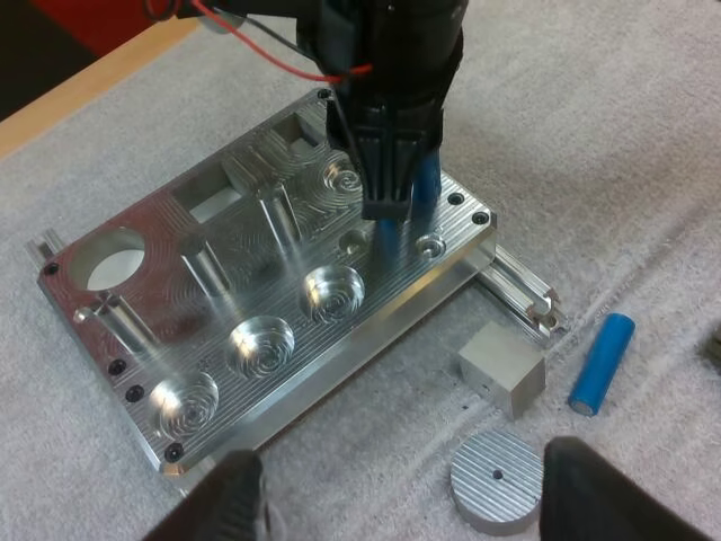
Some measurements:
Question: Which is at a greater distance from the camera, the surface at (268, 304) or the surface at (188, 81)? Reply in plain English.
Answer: I think the surface at (188, 81).

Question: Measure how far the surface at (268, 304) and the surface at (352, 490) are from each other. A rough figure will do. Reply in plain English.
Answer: I'd say 119mm.

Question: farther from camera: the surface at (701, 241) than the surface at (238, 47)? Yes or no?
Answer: no

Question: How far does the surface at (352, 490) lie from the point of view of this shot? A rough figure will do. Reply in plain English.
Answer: About 399mm.

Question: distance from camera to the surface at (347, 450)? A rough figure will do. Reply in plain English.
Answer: 413mm from the camera.

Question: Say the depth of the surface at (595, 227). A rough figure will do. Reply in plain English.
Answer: That's 477mm.

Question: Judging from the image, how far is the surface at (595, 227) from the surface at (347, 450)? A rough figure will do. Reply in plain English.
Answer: Approximately 229mm.

